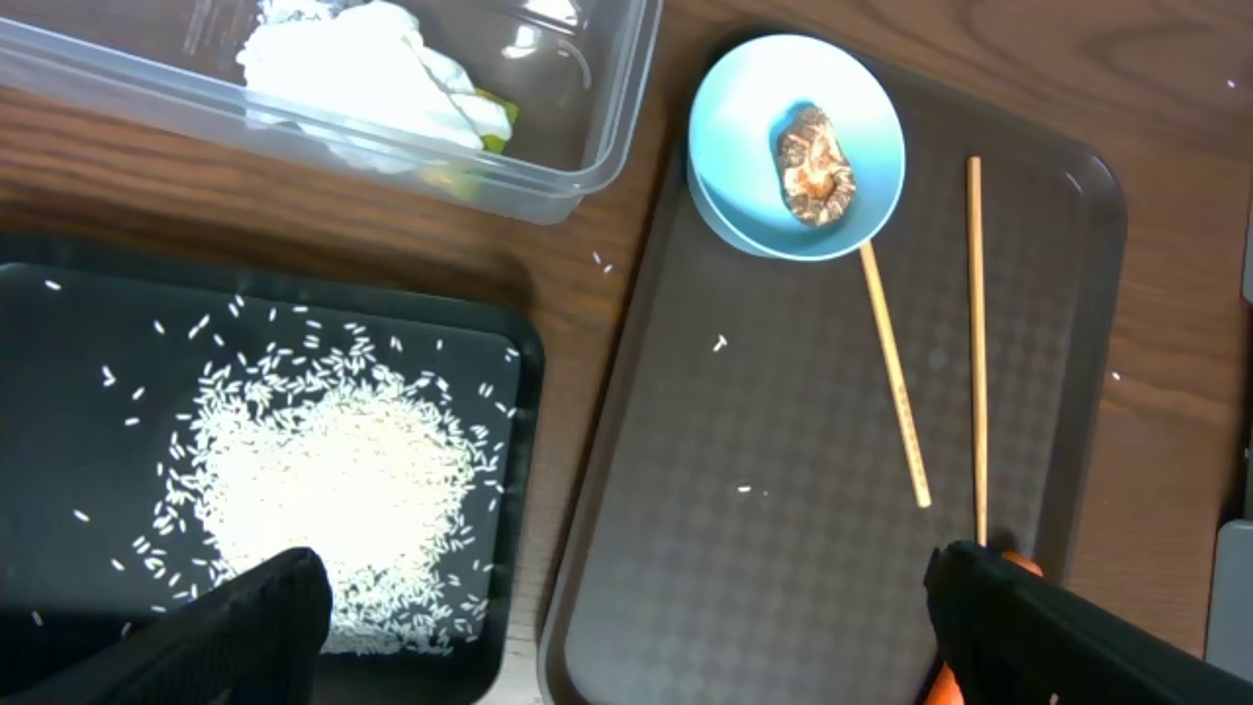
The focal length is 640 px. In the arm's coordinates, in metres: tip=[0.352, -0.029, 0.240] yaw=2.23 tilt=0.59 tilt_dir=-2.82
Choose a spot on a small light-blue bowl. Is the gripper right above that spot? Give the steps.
Small light-blue bowl: at (754, 179)
Going straight down, the gripper lands at: (525, 460)
Gap right in the picture ≈ 0.127 m
Gap up in the picture ≈ 0.160 m
Picture right, in the arm's axes = (cos(yaw), sin(yaw)) = (cos(2.23), sin(2.23)) = (-0.612, 0.790)
Picture up, in the arm's axes = (-sin(yaw), cos(yaw)) = (-0.790, -0.612)
Move = gap right · picture right + gap up · picture up = 0.127 · (-0.612, 0.790) + 0.160 · (-0.790, -0.612) = (-0.204, 0.002) m
New position = tip + move = (0.352, -0.029) + (-0.204, 0.002) = (0.148, -0.027) m
Distance to move = √((-0.204)² + 0.002²) = 0.204 m
Lined up (within 0.02 m)? 0.204 ≥ 0.02, so no
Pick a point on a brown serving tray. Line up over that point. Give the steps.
Brown serving tray: at (784, 570)
Going straight down, the gripper lands at: (525, 460)
Gap right in the picture ≈ 0.146 m
Gap up in the picture ≈ -0.063 m
Picture right, in the arm's axes = (cos(yaw), sin(yaw)) = (cos(2.23), sin(2.23)) = (-0.612, 0.790)
Picture up, in the arm's axes = (-sin(yaw), cos(yaw)) = (-0.790, -0.612)
Move = gap right · picture right + gap up · picture up = 0.146 · (-0.612, 0.790) + (-0.063) · (-0.790, -0.612) = (-0.040, 0.154) m
New position = tip + move = (0.352, -0.029) + (-0.040, 0.154) = (0.312, 0.125) m
Distance to move = √((-0.040)² + 0.154²) = 0.159 m
Lined up before the move (within 0.02 m)? 0.159 ≥ 0.02, so no
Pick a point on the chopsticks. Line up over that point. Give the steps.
Chopsticks: at (975, 333)
Going straight down, the gripper lands at: (525, 460)
Gap right in the picture ≈ 0.273 m
Gap up in the picture ≈ 0.075 m
Picture right, in the arm's axes = (cos(yaw), sin(yaw)) = (cos(2.23), sin(2.23)) = (-0.612, 0.790)
Picture up, in the arm's axes = (-sin(yaw), cos(yaw)) = (-0.790, -0.612)
Move = gap right · picture right + gap up · picture up = 0.273 · (-0.612, 0.790) + 0.075 · (-0.790, -0.612) = (-0.226, 0.170) m
New position = tip + move = (0.352, -0.029) + (-0.226, 0.170) = (0.126, 0.141) m
Distance to move = √((-0.226)² + 0.170²) = 0.283 m
Lined up before the move (within 0.02 m)? 0.283 ≥ 0.02, so no
